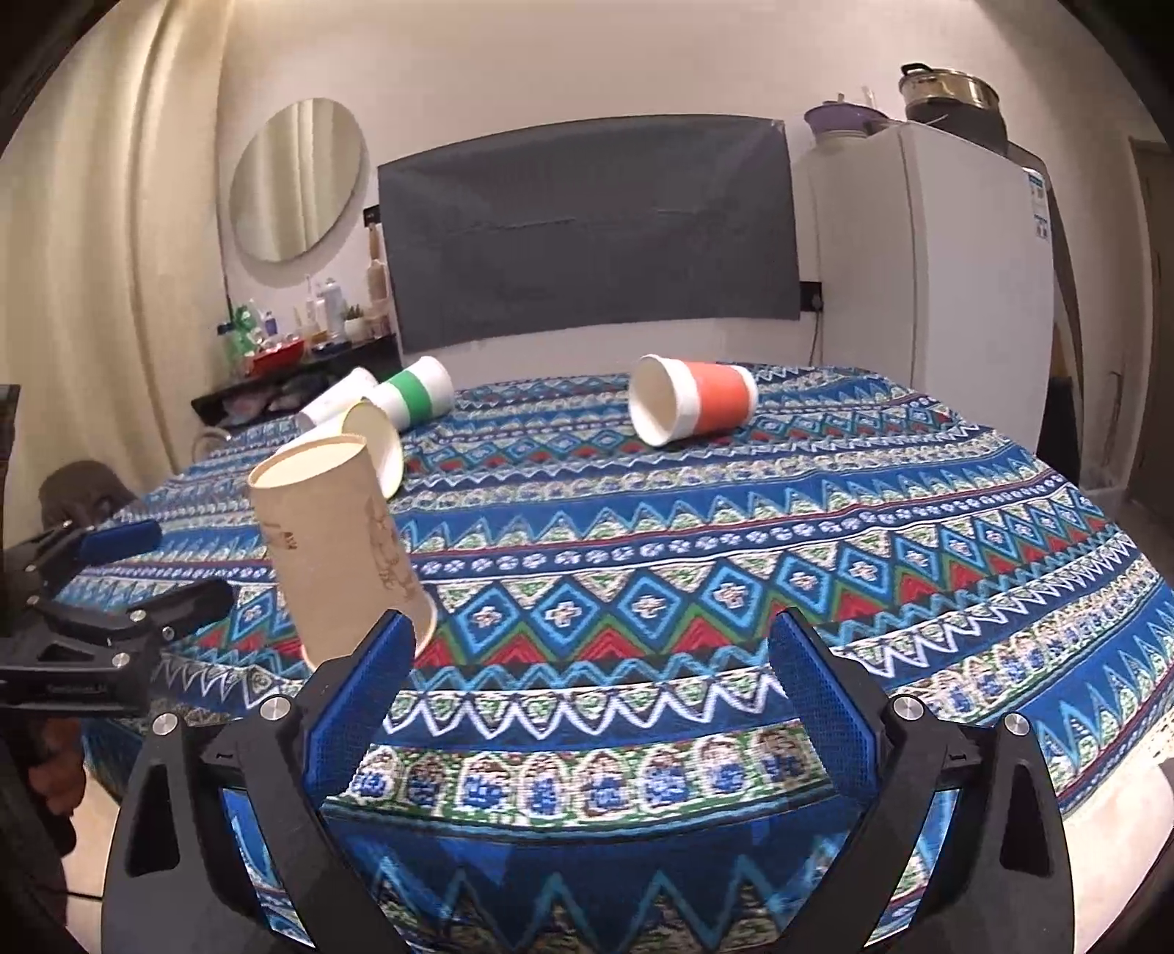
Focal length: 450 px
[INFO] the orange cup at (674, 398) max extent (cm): 11
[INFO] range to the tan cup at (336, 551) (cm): 14
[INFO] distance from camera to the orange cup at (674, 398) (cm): 34
